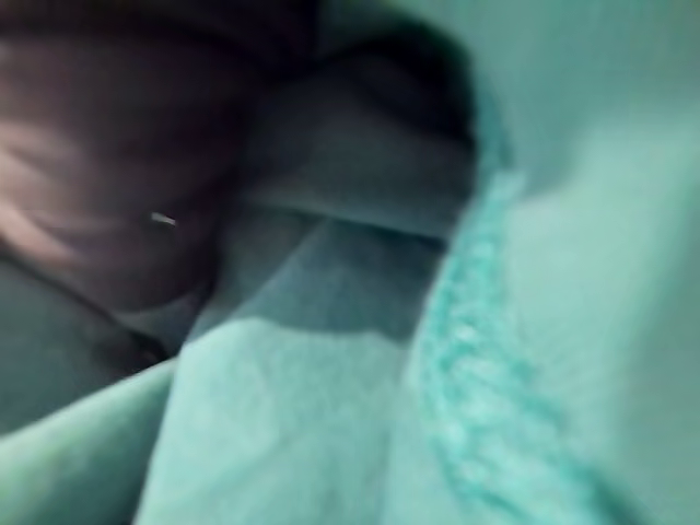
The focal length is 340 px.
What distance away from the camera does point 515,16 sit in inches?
3.59

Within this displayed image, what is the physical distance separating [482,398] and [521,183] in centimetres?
6.0

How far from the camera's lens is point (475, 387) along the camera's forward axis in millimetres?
90

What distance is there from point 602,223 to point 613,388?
0.037 m

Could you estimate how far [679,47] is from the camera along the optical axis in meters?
0.064

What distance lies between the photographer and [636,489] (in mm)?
62

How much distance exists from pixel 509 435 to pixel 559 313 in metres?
0.031

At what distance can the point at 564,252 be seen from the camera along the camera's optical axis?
0.084 m

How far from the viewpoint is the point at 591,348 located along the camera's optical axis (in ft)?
0.244

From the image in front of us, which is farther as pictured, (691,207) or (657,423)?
(691,207)

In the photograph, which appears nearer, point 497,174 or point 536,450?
point 536,450

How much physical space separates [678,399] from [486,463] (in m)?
0.040

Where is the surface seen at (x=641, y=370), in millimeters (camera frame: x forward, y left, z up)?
(66, -58, -17)

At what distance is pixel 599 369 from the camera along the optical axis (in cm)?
7.2

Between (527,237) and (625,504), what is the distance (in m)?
0.060

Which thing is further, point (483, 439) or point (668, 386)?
point (483, 439)

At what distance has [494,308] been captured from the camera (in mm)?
95

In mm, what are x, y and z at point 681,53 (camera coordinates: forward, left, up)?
(64, -65, 44)

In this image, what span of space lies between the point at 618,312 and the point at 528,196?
37mm

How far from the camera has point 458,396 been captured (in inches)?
3.63

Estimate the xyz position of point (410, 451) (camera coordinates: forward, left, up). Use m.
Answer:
(0.094, -0.019, -0.046)
